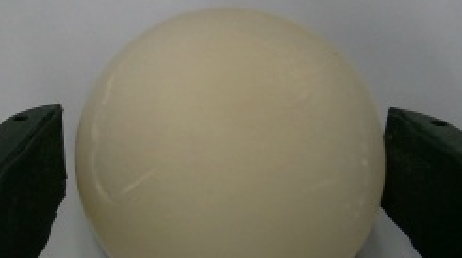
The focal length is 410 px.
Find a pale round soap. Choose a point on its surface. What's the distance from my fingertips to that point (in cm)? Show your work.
Where the fingertips would meet: at (212, 127), depth ≈ 11.2 cm
Pale round soap: at (229, 147), depth ≈ 7.9 cm
Ahead = object depth - fingertip depth = 7.9 - 11.2 = -3.3 cm
Right of the fingertips ≈ 0.1 cm
Down from the fingertips ≈ 0.2 cm
Straight-line distance = √(ahead² + right² + down²) = √((-3.3)² + 0.1² + 0.2²) = 3.3 cm
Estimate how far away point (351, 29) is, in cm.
12.0
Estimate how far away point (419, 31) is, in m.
0.119
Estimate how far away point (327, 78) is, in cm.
8.4
